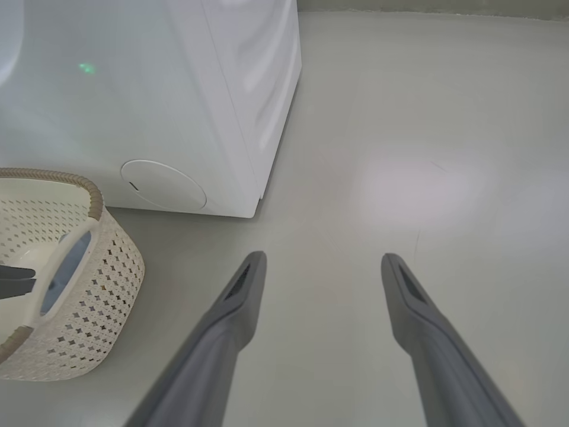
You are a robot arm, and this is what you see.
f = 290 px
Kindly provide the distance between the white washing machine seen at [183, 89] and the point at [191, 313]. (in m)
0.261 meters
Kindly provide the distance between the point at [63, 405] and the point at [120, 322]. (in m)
0.108 meters
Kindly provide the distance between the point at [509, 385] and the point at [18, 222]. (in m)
0.648 meters
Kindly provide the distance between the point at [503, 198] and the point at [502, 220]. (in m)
0.039 meters
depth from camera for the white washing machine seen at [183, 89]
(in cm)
25.0 centimeters
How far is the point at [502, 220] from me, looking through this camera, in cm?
37.3 centimeters
